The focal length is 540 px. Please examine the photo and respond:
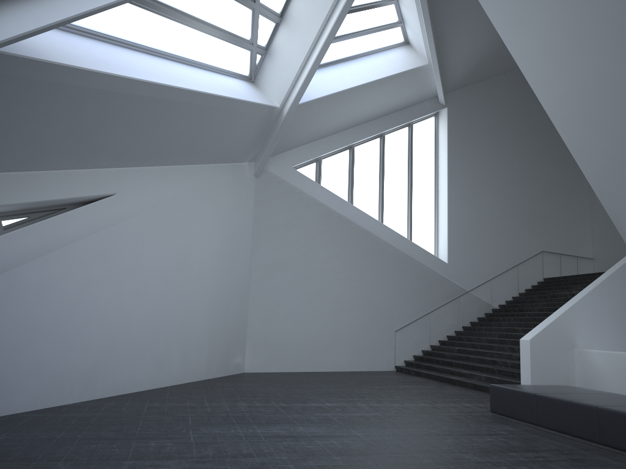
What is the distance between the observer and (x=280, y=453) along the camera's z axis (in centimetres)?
597

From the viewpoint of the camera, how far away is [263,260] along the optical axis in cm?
1567

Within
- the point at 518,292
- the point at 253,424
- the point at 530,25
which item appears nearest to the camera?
the point at 253,424

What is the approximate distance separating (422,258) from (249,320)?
674 cm

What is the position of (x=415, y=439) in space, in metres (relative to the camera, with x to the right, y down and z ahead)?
(1.32, 2.64, 6.99)

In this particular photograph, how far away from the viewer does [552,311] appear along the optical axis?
16.9 m

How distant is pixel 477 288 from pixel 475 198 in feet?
11.1

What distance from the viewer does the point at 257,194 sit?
15.8 metres

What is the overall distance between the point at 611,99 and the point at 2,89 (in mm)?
10886

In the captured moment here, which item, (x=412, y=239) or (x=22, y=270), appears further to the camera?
(x=412, y=239)

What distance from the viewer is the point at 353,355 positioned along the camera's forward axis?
55.2ft

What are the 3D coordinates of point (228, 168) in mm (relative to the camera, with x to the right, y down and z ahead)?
(-2226, -1728, 14255)

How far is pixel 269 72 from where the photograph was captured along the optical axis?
13913mm

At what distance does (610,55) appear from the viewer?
10.1 m

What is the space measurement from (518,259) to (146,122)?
16.2 meters

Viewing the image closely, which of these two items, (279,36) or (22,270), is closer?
(22,270)

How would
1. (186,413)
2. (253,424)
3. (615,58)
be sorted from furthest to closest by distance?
(615,58), (186,413), (253,424)

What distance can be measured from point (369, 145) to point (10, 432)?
14697 mm

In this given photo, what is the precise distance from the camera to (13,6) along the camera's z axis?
588 centimetres

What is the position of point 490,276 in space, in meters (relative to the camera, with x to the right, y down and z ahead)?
(6.65, 1.57, 20.30)

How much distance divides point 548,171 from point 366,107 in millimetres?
9999

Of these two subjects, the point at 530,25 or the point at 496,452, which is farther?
the point at 530,25

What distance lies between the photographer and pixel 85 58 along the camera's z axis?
793 centimetres
